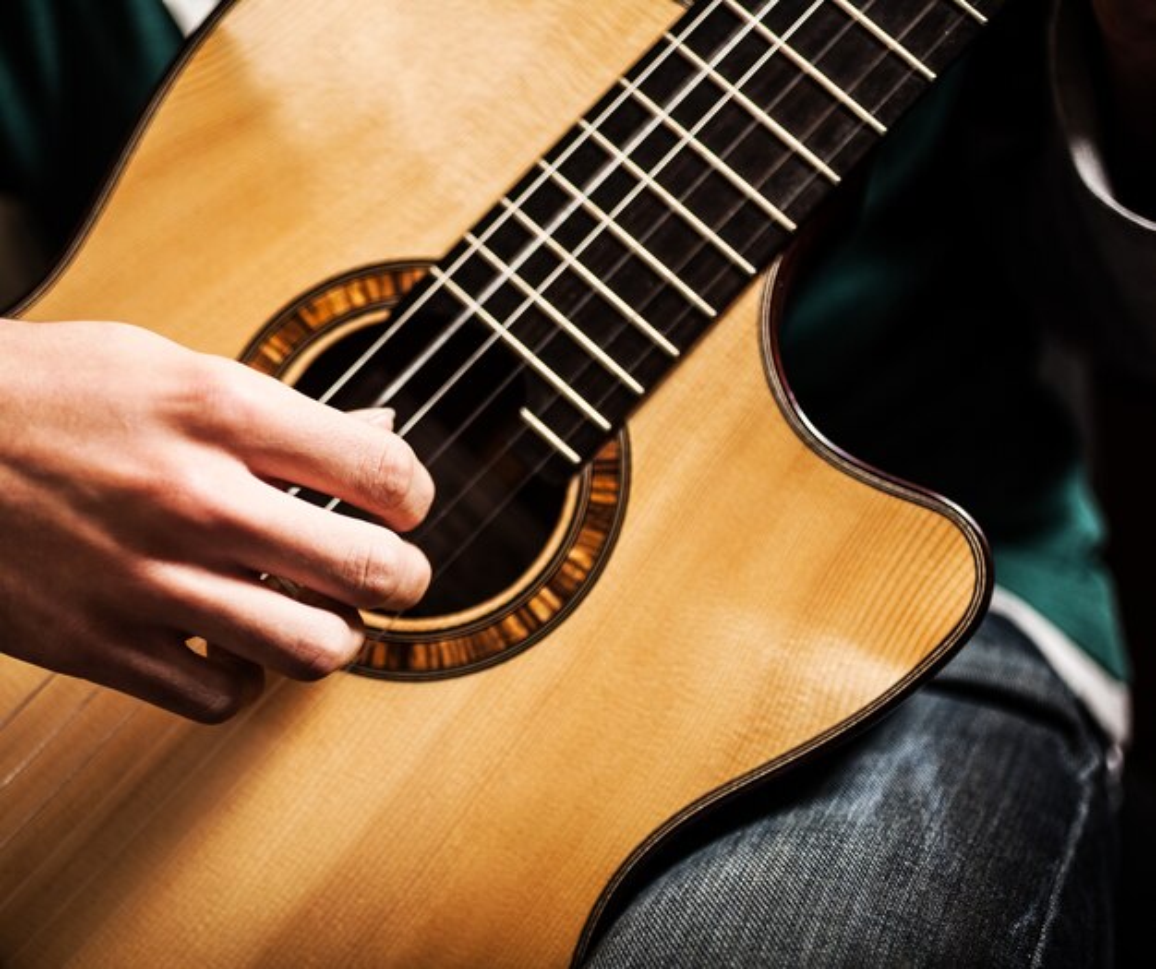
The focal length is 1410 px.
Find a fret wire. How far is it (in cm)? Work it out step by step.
Location: (591, 277)
Edge pixels: (503, 198), (678, 355)
Size in the image = √((678 - 503)² + (355 - 198)²) = 235 px
Physical size ≈ 5.9 cm
Depth = focal length × physical size / size in the image = 1410 × 5.9 / 235 = 35.4 cm
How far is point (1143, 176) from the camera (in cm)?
38.2
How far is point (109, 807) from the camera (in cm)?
33.8
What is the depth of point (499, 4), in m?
0.366
